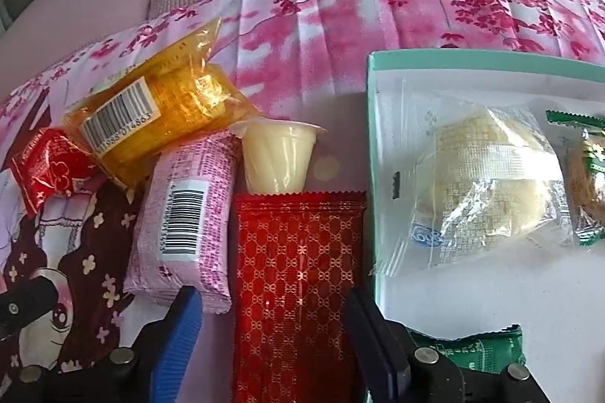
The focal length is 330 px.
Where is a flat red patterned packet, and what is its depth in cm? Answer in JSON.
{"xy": [295, 311], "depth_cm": 13.2}
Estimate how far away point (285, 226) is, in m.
0.15
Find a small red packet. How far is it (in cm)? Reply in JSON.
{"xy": [54, 167], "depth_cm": 19.0}
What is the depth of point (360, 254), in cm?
13.6
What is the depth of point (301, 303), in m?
0.13
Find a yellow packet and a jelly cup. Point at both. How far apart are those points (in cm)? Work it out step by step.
Yellow packet: at (160, 113), depth ≈ 15.0 cm
Jelly cup: at (278, 162), depth ≈ 14.9 cm
Gap in the image plane ≈ 6.3 cm
Depth gap = 15.0 - 14.9 = 0.1 cm
Distance = √(gap in the image plane² + depth gap²) = √(6.3² + 0.1²) = 6.3 cm
